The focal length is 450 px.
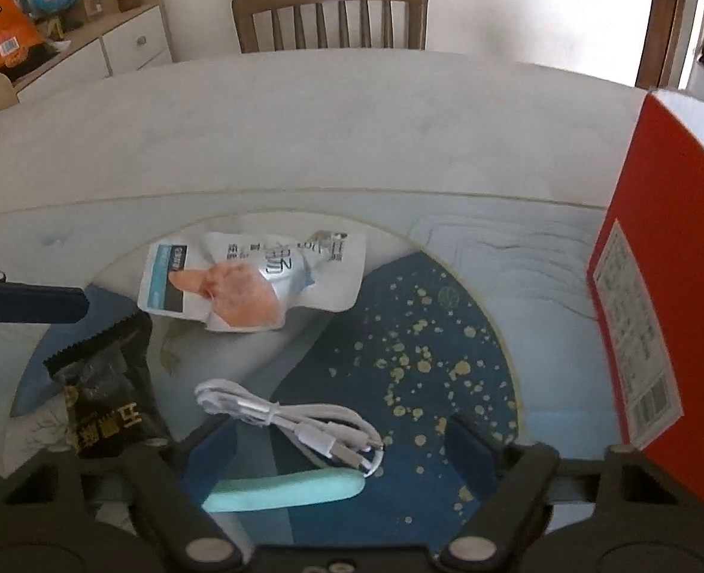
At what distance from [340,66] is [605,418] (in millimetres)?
420

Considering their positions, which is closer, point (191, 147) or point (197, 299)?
point (197, 299)

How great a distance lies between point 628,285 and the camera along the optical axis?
0.170 metres

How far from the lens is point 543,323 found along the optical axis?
0.203 metres

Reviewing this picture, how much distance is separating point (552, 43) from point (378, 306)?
1125mm

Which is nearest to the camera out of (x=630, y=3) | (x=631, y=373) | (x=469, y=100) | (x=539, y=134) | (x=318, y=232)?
(x=631, y=373)

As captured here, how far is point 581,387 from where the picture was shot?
178 millimetres

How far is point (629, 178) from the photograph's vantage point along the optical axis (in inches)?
6.57

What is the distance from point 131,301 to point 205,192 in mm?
100

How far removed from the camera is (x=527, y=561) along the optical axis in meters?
0.050

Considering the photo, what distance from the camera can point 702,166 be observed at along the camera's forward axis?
0.369 feet

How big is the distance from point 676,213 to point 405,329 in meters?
0.129

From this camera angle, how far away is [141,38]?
2.939 ft

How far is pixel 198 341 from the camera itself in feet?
0.669

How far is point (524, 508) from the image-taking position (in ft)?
0.212

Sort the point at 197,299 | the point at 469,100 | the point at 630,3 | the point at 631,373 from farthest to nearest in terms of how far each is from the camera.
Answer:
the point at 630,3, the point at 469,100, the point at 197,299, the point at 631,373

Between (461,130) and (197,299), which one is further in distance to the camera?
(461,130)

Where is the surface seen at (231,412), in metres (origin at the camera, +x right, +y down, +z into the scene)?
(-0.049, 0.050, 0.171)

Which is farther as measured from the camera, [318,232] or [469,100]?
[469,100]

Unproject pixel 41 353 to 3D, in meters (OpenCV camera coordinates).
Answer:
(-0.174, 0.034, 0.203)

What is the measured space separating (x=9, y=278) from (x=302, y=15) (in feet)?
3.188

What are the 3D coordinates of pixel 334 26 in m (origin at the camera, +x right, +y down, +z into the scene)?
(-0.041, -0.655, 0.986)

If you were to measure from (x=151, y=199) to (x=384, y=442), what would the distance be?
0.767ft
